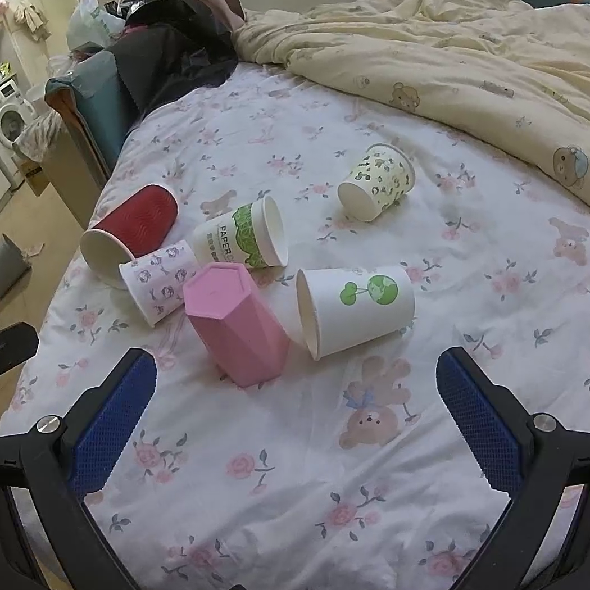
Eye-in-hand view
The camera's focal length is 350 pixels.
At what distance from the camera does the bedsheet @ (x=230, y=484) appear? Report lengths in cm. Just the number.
20.8
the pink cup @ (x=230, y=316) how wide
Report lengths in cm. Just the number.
5.4
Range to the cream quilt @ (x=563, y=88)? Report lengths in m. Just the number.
0.409
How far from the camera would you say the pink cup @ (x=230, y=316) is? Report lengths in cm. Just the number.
21.8
